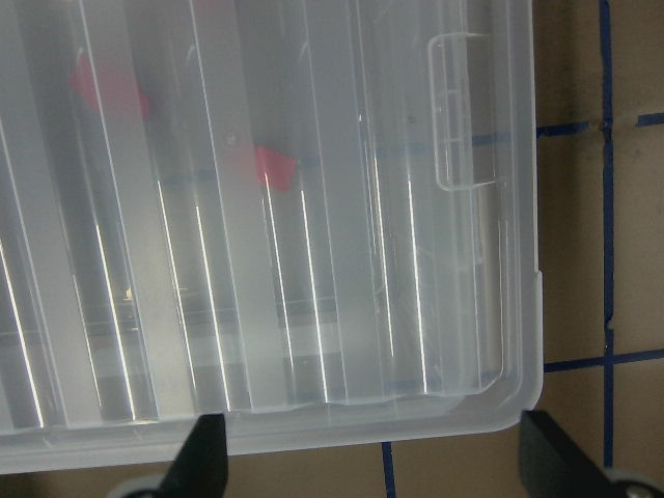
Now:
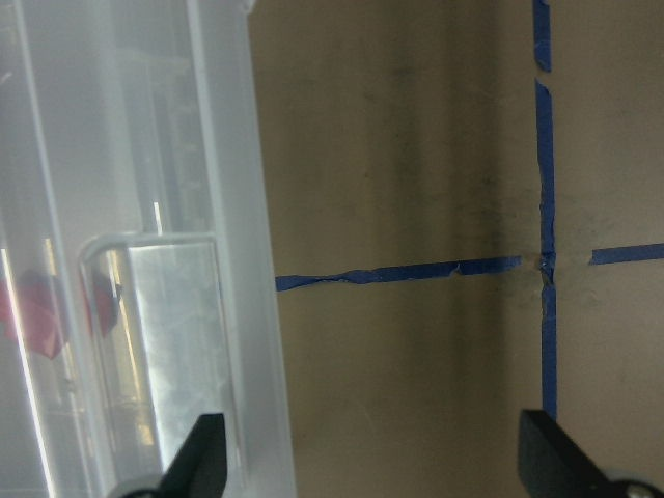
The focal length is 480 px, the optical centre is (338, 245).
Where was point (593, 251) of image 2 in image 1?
[639, 116]
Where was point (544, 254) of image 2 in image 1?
[604, 120]
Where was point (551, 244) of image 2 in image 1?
[609, 112]
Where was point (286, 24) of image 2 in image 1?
out of view
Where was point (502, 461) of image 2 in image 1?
[575, 273]
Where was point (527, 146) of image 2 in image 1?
[594, 42]
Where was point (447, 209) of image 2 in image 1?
[539, 88]
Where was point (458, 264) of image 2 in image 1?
[545, 128]
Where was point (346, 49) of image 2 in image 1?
out of view
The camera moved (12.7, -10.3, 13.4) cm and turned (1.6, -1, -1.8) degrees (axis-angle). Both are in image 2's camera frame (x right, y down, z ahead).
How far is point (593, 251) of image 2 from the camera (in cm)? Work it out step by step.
Match in image 1: (639, 116)
Lens distortion: small
Corrected for the turn = (639, 116) rotated by (-1.6, 1, 1.8) degrees = (652, 139)
Parallax in y = 139 - 251 = -112 px
Pixels from centre = 139 - 245 = -106 px
Depth = (focal length * move down - pixels from centre * move ahead) / parallax = (480 * (-10.3) - (-106) * 13.4) / (-112) = (-4944 - (-1420.4)) / (-112) = -3523.6 / (-112) = 31.5 cm
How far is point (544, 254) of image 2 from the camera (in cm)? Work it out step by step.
Match in image 1: (604, 120)
Lens distortion: small
Corrected for the turn = (604, 120) rotated by (-1.6, 1, 1.8) degrees = (617, 142)
Parallax in y = 142 - 254 = -112 px
Pixels from centre = 142 - 245 = -103 px
Depth = (focal length * move down - pixels from centre * move ahead) / parallax = (480 * (-10.3) - (-103) * 13.4) / (-112) = (-4944 - (-1380.2)) / (-112) = -3563.8 / (-112) = 31.8 cm
